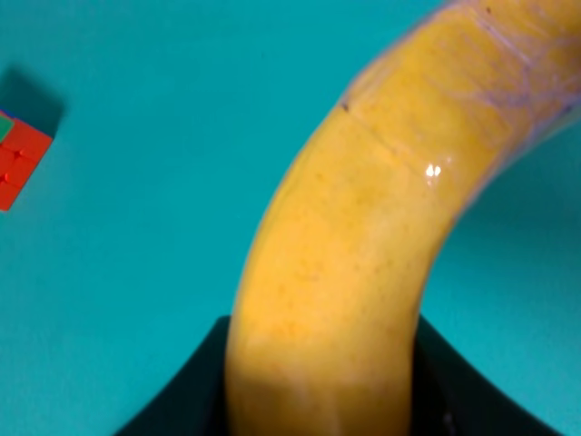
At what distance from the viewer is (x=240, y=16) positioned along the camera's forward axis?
338mm

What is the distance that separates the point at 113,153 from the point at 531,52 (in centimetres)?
29.0

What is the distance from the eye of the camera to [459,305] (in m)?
0.290

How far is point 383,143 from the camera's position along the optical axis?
0.085 meters

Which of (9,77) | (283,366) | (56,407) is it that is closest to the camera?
(283,366)

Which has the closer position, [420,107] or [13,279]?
[420,107]

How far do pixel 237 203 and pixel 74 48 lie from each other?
0.149 meters

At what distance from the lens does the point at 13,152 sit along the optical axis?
1.065 feet

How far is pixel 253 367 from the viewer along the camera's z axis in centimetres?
8.5

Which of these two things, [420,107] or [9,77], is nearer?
[420,107]

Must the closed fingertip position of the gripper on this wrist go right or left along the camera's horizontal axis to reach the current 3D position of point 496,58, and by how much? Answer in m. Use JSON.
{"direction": "right", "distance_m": 0.028}

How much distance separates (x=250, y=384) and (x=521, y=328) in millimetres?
235

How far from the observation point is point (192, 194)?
0.324 m

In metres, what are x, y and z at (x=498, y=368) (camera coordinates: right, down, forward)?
(0.103, 0.074, 0.281)

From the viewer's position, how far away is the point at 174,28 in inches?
13.53

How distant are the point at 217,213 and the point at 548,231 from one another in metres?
0.181

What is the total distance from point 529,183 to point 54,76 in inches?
11.51

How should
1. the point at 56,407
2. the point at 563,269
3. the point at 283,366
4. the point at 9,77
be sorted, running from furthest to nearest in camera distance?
the point at 9,77
the point at 56,407
the point at 563,269
the point at 283,366

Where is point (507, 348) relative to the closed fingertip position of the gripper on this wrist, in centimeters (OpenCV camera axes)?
(10.4, 3.4, 15.9)

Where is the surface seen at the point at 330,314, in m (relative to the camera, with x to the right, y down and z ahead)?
(0.005, 0.014, 0.082)

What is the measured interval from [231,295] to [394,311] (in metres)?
0.231

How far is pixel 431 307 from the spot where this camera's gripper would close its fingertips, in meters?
0.182

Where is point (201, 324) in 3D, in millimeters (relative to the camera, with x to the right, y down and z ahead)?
(-53, 58, 310)

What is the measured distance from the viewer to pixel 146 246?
0.323 metres

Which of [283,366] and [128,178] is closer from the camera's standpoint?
[283,366]

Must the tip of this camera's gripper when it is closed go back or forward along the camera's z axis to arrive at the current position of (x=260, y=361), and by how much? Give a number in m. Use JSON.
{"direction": "back", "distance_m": 0.039}

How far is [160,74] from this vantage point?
34.0 cm
